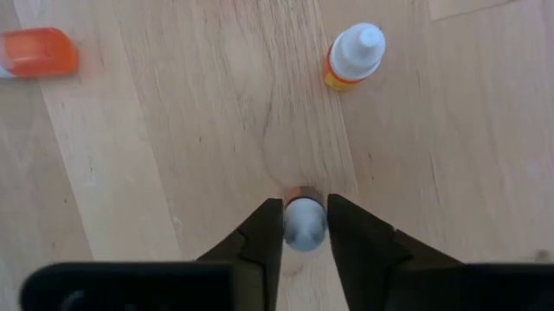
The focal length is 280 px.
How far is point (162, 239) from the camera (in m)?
0.139
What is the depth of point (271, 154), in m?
0.133
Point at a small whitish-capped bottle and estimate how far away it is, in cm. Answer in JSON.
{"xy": [304, 222], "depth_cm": 9.9}
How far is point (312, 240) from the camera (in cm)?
9.8
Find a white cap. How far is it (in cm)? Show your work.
Pixel: (354, 54)
Opposite edges: (344, 78), (371, 24)
Size in pixels = sqrt((371 - 344)^2 + (78 - 24)^2) = 60 px
True size ≈ 2.0 cm
Depth = focal length * true size / size in pixels = 280 * 2.0 / 60 = 9.3 cm
